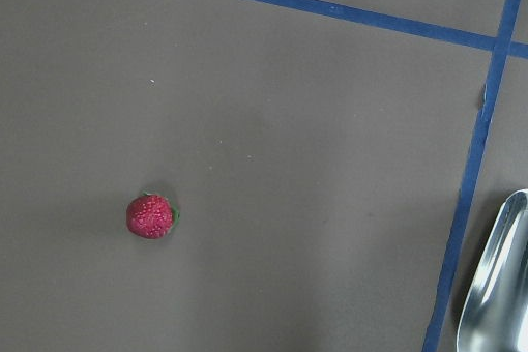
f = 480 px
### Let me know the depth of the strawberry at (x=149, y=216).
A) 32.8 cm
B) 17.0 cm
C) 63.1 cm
A

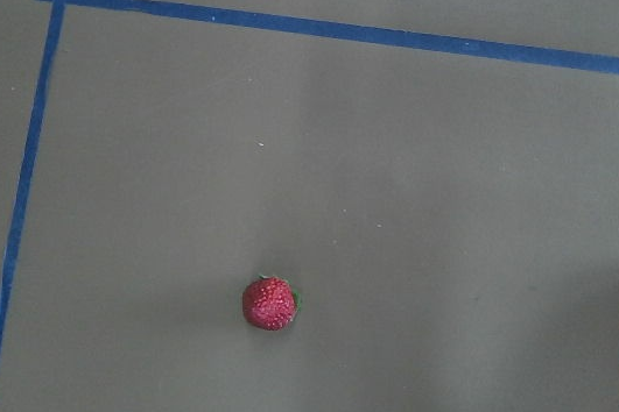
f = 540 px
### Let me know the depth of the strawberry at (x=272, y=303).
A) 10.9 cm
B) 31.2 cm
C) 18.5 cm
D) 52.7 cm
B

